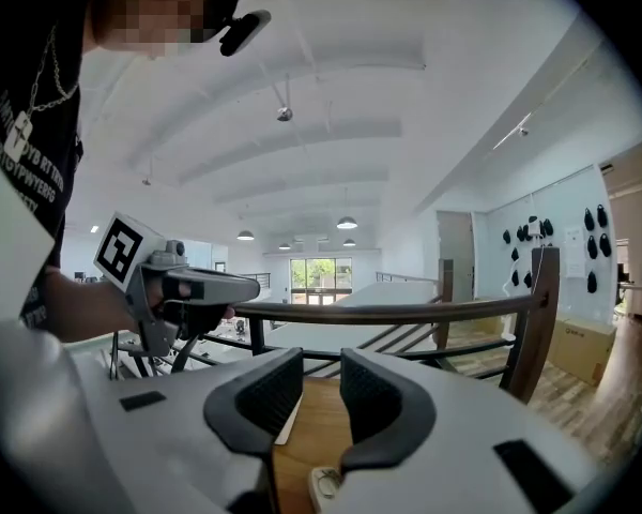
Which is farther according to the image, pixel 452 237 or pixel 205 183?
pixel 205 183

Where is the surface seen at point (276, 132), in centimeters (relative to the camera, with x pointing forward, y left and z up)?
(252.5, 81.3, 229.9)

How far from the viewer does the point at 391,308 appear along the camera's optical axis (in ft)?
1.943

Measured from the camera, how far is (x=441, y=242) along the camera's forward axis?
108.45 inches

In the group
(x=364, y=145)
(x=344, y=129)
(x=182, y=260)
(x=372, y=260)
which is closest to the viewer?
(x=182, y=260)

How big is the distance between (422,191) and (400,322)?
220.5 cm

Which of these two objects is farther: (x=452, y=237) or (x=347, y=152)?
(x=347, y=152)

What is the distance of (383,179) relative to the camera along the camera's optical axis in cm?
382.9

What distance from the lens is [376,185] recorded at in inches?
159.13

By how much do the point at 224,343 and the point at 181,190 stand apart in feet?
16.959

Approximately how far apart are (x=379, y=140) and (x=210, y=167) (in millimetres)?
3740

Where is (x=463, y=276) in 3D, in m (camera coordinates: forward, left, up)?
(2.637, -2.913, -0.372)

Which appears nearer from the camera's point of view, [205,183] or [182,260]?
[182,260]

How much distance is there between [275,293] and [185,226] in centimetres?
370.3

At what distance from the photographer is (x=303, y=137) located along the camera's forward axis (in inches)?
105.93

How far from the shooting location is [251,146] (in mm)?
2790

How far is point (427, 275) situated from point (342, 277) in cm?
280.0

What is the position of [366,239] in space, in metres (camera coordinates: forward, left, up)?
(5.128, -1.476, 0.580)

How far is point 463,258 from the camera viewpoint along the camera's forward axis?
104.12 inches

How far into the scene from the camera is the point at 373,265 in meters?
5.069

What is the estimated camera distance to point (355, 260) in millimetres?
5188

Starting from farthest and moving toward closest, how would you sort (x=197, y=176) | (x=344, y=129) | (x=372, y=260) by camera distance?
(x=372, y=260), (x=197, y=176), (x=344, y=129)

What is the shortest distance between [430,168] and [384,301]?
1819mm
